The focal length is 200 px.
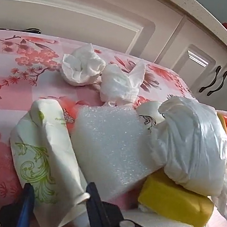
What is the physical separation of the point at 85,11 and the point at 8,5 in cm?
14.7

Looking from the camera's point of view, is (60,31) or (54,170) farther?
(60,31)

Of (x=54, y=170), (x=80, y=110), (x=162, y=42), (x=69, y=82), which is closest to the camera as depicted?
(x=54, y=170)

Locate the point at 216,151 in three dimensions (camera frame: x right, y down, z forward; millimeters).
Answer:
(80, 24, 133)

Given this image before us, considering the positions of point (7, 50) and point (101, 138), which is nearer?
point (101, 138)

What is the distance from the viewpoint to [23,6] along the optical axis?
301mm

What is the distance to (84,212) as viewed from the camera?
5.80 inches

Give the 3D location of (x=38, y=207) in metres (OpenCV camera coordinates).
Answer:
(-0.045, 0.059, 0.106)

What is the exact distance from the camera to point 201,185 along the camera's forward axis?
13.4cm

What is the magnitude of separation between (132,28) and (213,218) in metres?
0.396

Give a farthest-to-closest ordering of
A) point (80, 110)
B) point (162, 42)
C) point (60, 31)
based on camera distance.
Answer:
point (162, 42)
point (60, 31)
point (80, 110)

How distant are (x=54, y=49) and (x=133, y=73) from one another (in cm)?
14.1

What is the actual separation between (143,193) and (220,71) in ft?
2.133

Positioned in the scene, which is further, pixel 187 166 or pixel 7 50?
pixel 7 50

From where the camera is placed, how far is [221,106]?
0.833m

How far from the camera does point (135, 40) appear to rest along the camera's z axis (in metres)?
0.449

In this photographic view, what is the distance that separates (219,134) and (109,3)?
13.02 inches

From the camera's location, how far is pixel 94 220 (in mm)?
87

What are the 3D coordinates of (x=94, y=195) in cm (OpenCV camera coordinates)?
(-0.9, 4.4, 9.9)

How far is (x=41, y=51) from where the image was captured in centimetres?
28.6

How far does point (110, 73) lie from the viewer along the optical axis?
0.254m

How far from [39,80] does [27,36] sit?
0.131 m

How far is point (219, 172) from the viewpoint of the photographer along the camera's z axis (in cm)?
13.3
